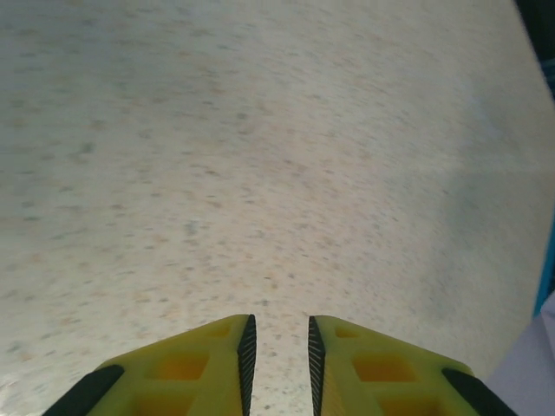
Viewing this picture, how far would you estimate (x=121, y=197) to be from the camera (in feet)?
0.533

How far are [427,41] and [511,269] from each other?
373 mm

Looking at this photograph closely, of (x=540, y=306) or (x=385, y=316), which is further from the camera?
(x=540, y=306)

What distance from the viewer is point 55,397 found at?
0.151 m

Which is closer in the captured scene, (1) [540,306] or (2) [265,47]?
(2) [265,47]

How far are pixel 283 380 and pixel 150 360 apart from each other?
19.5 centimetres

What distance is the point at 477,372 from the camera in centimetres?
45.0

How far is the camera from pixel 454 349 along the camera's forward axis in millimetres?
400

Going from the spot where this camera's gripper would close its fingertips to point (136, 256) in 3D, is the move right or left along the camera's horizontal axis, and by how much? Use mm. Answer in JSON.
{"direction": "left", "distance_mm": 72}

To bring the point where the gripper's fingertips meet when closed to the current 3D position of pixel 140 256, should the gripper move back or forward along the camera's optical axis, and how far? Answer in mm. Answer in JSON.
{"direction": "forward", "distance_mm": 77}

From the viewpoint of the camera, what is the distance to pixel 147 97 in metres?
0.166

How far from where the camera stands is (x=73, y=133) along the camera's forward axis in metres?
0.148

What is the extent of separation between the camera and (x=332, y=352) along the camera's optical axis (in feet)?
0.225

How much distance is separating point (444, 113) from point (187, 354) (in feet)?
1.167

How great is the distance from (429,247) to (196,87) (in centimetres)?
27.9

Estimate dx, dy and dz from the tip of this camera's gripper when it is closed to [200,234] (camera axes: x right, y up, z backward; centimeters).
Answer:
(-4.4, 1.9, -9.6)

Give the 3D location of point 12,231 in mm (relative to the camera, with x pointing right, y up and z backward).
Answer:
(-109, -10, -138)

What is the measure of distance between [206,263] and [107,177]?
0.229ft

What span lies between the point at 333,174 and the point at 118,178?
0.486 feet

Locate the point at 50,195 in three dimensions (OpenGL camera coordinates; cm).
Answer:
(-9.8, 0.5, -14.5)

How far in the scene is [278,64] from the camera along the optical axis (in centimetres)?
21.3

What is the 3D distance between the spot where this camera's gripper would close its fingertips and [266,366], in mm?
151

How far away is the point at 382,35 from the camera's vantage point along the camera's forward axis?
274mm

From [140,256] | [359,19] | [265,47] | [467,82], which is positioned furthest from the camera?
[467,82]

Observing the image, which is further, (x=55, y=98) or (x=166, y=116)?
(x=166, y=116)

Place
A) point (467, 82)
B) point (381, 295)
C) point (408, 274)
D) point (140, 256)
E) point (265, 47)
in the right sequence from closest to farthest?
point (140, 256), point (265, 47), point (381, 295), point (408, 274), point (467, 82)

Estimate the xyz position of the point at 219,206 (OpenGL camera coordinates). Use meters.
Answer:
(-0.033, 0.000, -0.195)
